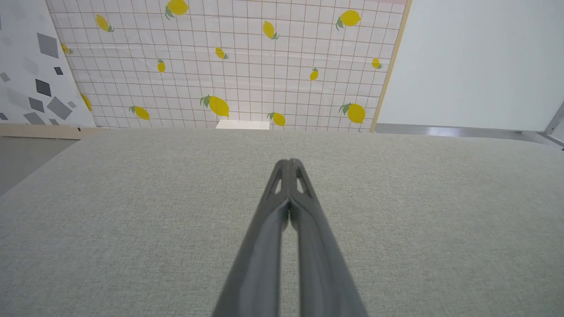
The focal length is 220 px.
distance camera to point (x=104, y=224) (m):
0.225
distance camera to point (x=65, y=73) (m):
0.818
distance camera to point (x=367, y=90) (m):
0.869
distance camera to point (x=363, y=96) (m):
0.883
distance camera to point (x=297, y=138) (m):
0.400
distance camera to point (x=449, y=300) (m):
0.175
